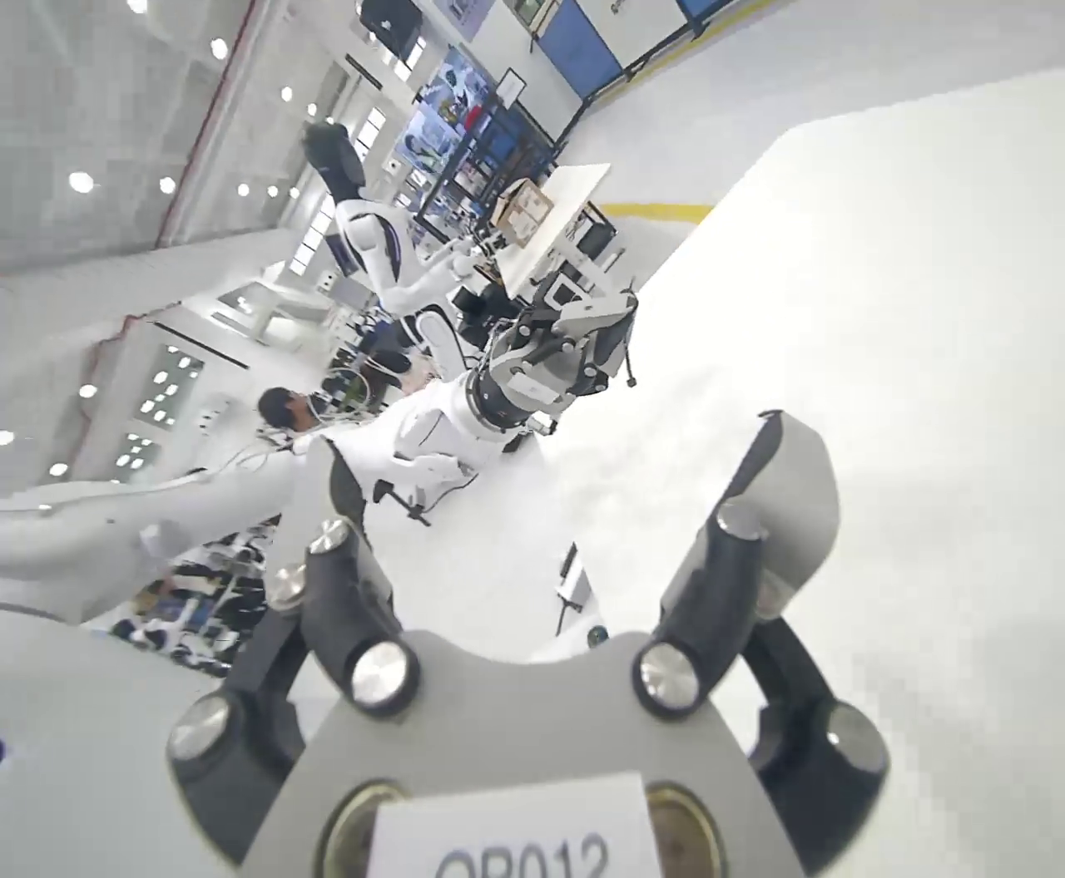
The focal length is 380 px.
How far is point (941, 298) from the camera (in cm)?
28.3
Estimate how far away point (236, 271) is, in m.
4.498
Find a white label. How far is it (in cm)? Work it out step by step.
Pixel: (571, 827)
Endpoints: (375, 825), (651, 825)
Apparent size = 651 - 375 = 276 px
True size: about 3.2 cm
Depth = focal length * true size / apparent size = 380 * 3.2 / 276 = 4.4 cm
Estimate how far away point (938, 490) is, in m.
0.233
